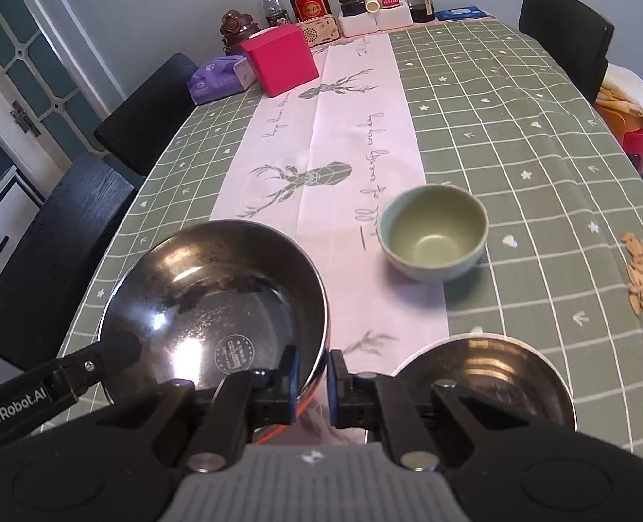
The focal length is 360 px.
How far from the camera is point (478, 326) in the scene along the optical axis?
291mm

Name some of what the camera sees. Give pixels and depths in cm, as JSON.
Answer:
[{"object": "pale green ceramic bowl", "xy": [433, 232], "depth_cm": 35.2}, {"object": "green checked tablecloth", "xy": [539, 147], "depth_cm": 39.3}]

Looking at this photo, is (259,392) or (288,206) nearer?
(259,392)

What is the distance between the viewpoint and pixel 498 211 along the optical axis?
0.359 metres

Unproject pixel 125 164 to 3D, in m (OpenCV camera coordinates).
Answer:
(-0.429, -0.216, 0.702)

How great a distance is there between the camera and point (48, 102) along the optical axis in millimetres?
1283

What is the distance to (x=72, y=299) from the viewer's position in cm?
50.0

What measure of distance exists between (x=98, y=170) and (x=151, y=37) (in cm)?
67.6

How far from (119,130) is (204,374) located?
0.727 meters

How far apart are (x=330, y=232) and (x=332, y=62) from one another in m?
0.541

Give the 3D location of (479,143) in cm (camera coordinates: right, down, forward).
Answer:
(21.0, -15.6, 43.3)

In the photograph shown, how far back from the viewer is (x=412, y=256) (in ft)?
1.140

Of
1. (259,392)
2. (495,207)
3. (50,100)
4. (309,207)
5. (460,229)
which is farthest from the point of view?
(50,100)

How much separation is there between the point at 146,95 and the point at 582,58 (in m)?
0.944

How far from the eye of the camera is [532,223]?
33.6 centimetres

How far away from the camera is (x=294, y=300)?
0.600 ft

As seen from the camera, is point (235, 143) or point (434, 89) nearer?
point (434, 89)

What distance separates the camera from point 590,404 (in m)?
0.213
